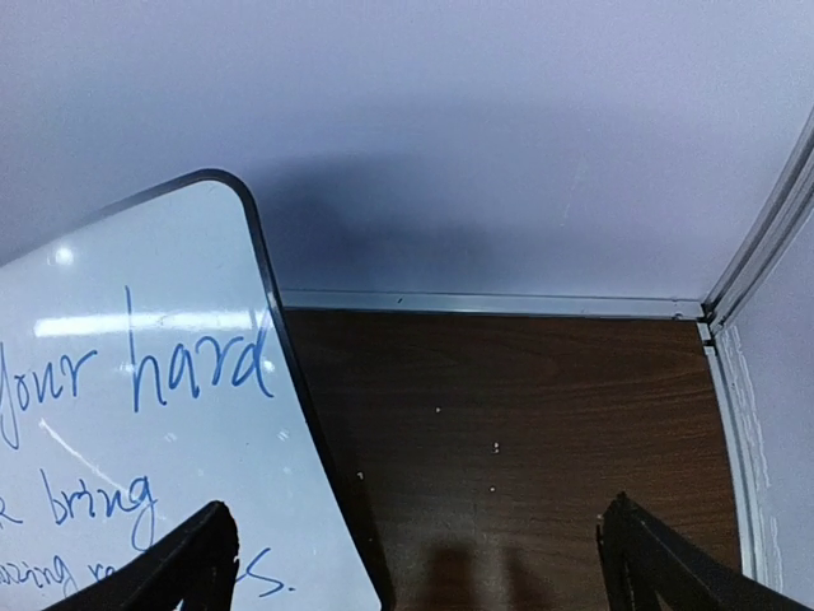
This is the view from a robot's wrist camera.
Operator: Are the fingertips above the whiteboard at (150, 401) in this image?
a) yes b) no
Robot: b)
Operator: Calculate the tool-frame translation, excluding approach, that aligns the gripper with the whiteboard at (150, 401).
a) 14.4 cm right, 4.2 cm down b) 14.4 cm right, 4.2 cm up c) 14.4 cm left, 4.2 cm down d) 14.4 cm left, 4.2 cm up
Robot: c)
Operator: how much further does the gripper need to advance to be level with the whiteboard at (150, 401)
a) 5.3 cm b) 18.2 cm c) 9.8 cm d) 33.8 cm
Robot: c)
